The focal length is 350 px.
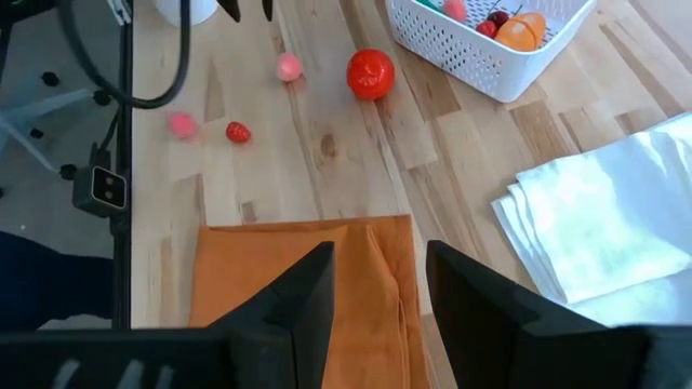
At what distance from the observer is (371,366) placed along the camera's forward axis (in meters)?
0.305

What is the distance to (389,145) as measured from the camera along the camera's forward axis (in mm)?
387

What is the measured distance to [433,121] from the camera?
388 millimetres

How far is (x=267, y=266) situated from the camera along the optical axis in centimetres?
34.7

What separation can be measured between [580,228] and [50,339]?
0.362 metres

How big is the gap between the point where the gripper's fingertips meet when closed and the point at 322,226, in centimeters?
25.6

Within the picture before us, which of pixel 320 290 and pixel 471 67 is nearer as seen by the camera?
pixel 320 290

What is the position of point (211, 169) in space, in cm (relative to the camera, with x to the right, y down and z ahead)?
(-17.0, -3.1, 41.8)

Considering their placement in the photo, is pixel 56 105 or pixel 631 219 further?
pixel 56 105

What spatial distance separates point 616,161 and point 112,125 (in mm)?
587

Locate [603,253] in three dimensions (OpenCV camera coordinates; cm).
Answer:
(21.5, 5.0, 29.9)

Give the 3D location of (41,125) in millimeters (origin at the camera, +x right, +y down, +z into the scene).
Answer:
(-1565, -347, 1742)

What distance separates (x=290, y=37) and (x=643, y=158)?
42.3 centimetres

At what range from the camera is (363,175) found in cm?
38.0

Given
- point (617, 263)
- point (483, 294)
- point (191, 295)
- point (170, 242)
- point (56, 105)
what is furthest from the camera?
point (56, 105)

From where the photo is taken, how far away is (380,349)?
30.7cm

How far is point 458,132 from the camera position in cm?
37.8

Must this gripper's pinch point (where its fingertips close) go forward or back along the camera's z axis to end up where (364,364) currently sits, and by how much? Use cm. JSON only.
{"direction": "forward", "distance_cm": 19.7}

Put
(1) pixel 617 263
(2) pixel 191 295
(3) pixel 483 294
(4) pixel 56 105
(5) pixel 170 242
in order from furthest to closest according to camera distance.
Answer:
(4) pixel 56 105 > (5) pixel 170 242 > (2) pixel 191 295 > (1) pixel 617 263 > (3) pixel 483 294

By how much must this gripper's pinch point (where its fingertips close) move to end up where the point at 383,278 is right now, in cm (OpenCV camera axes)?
(1.7, 5.7, 21.0)

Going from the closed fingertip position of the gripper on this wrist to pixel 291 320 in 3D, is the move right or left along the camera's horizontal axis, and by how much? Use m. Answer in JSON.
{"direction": "left", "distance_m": 0.021}

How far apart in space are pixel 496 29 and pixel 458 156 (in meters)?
0.156

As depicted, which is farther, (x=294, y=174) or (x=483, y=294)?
(x=294, y=174)

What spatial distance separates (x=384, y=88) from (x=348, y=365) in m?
0.284

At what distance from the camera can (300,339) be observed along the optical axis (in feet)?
0.203

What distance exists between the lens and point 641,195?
0.305m

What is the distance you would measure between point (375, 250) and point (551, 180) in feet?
0.581
